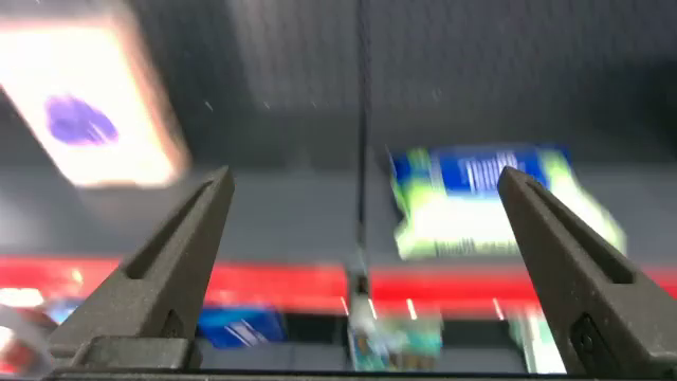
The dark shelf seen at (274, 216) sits 382 millimeters from the camera.
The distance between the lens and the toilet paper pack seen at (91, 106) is 370 millimeters.
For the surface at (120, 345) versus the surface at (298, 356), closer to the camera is the surface at (120, 345).
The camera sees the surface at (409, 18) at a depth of 460 millimeters.
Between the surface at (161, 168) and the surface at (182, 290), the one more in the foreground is the surface at (182, 290).
